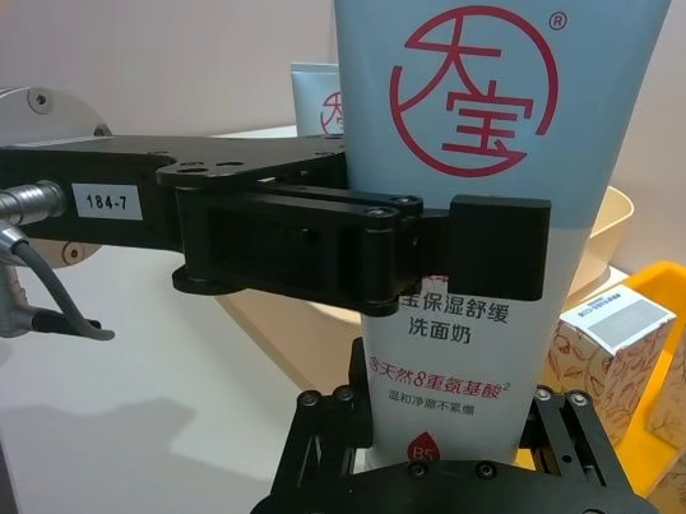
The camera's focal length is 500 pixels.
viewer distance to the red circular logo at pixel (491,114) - 9 cm
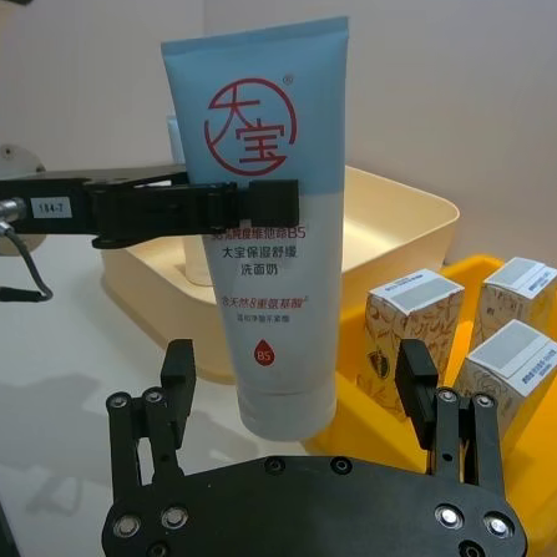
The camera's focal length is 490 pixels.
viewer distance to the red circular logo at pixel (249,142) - 19 cm
